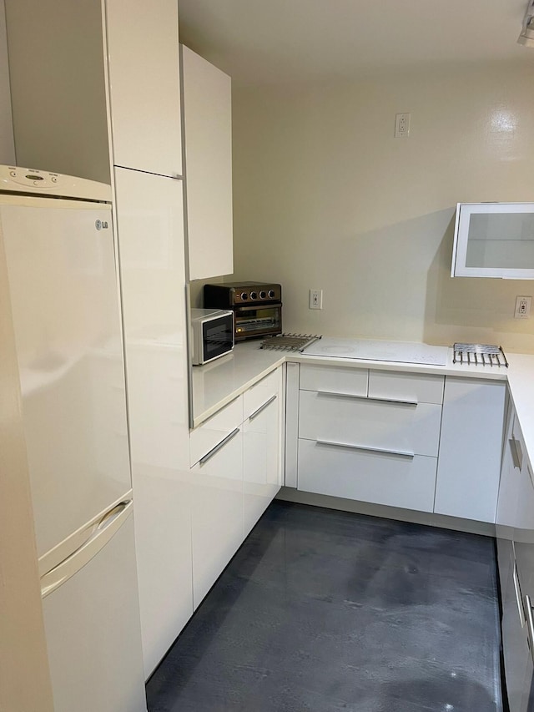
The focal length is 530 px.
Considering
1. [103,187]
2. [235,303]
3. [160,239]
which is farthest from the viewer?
[235,303]

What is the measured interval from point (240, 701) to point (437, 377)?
1.56m

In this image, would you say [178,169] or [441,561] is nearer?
[178,169]

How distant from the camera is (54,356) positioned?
113 cm

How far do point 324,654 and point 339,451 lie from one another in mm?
1030

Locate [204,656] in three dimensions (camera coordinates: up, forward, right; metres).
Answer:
(-1.08, 1.92, -0.22)

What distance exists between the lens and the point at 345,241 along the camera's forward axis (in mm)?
3039

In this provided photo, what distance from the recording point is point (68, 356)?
1168 mm

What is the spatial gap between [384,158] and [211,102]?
119 centimetres

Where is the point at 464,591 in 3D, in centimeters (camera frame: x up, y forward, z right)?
(-101, 228, 84)

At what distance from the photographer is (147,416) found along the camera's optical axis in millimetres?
1542

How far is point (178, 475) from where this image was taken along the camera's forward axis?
69.3 inches

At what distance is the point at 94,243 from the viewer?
1233mm

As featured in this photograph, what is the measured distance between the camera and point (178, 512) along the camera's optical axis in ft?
5.86

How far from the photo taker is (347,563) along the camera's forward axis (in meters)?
2.46

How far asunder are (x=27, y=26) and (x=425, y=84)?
2.08m

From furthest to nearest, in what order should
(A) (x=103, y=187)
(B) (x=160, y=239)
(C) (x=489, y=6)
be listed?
(C) (x=489, y=6), (B) (x=160, y=239), (A) (x=103, y=187)

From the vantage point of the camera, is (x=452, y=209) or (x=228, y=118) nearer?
(x=228, y=118)

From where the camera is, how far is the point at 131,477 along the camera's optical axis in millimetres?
1478

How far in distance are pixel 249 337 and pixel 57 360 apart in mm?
1895

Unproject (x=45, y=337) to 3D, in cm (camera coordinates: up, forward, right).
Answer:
(4, 110, -46)

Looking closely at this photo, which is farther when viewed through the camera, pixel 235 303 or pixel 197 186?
pixel 235 303

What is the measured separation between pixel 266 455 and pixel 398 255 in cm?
131
